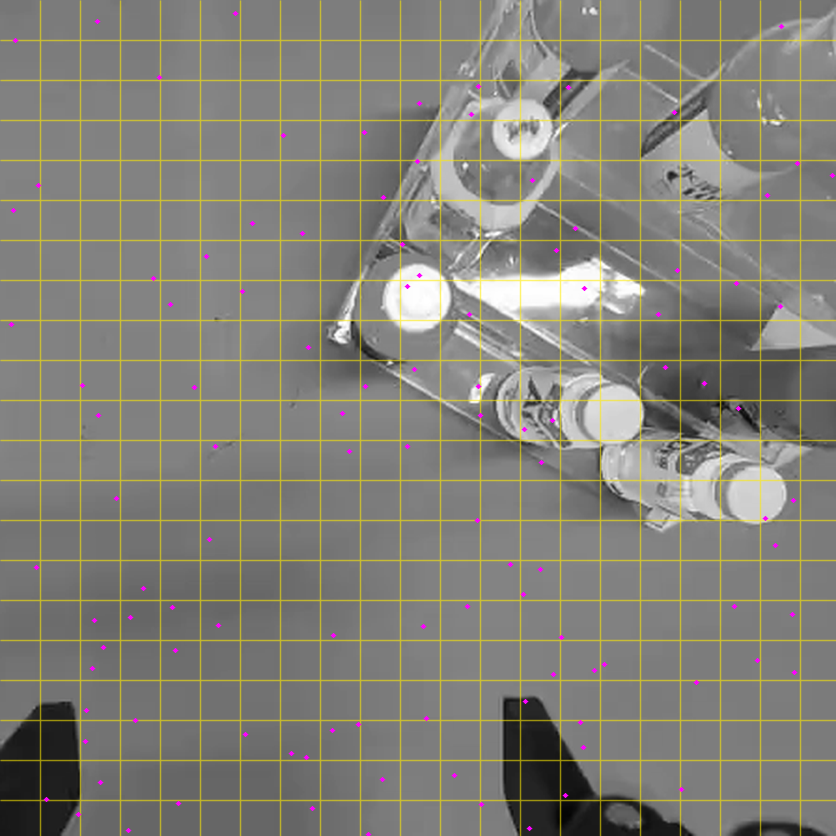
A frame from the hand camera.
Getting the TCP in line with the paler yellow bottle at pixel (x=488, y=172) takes 3 inches right and 7 inches up.
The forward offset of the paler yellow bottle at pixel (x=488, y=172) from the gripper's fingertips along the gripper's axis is 9 inches.
